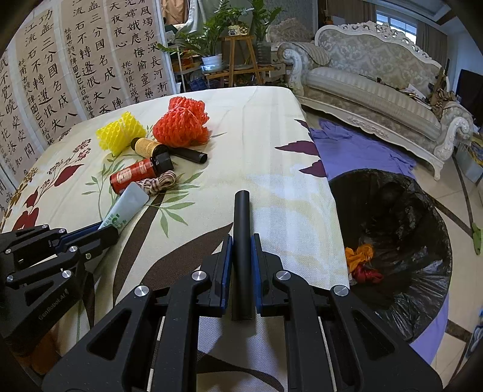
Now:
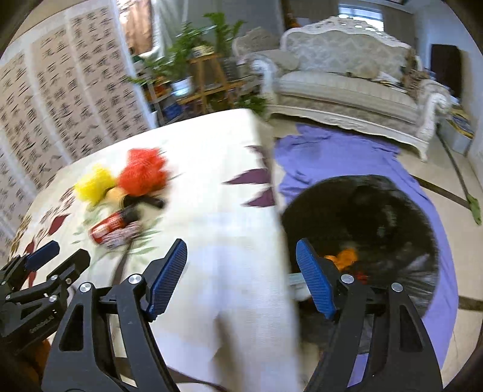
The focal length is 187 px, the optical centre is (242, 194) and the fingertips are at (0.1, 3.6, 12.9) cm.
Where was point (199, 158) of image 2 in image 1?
[244, 122]
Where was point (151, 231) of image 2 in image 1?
[187, 185]
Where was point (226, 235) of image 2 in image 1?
[281, 198]
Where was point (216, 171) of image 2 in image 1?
[264, 136]
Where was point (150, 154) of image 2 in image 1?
[195, 106]
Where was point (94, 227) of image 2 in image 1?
[114, 174]
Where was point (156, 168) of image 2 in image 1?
[201, 120]
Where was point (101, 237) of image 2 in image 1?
[123, 184]
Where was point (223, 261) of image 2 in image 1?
[277, 224]
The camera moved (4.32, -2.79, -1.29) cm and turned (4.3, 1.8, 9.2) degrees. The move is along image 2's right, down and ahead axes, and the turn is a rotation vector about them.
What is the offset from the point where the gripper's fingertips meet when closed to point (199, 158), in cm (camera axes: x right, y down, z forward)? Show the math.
Same point in image 1: (244, 122)
Lens distortion: small
With the camera's turn undone = (244, 122) rotated by (-4.3, -1.8, -9.2) degrees = (228, 139)
Disparity in x = 228 - 199 = 29 px
Pixels from centre = 228 - 242 = -14 px
Depth = (focal length * move right - pixels from centre * move ahead) / disparity = (187 * 4.32 - (-14) * (-1.29)) / 29 = (807.84 - 18.06) / 29 = 789.78 / 29 = 27.2 cm
Right of the camera ~ -6.4 cm
Down from the camera ~ -5.4 cm
From the fingertips = (right, down, depth) - fingertips = (-6.4, -5.4, 27.2) - (0.1, 3.6, 12.9) = (-6.5, -9.0, 14.3) cm
Is that point where the fingertips would close? no
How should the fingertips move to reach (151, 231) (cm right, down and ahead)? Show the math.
Same point in image 1: (187, 185)
Lens distortion: too large to triangulate
Depth by eye ~ 18.6 cm
Right of the camera ~ -10.1 cm
Down from the camera ~ 4.1 cm
From the fingertips = (right, down, depth) - fingertips = (-10.1, 4.1, 18.6) - (0.1, 3.6, 12.9) = (-10.2, 0.5, 5.7) cm
Is that point where the fingertips would close? no
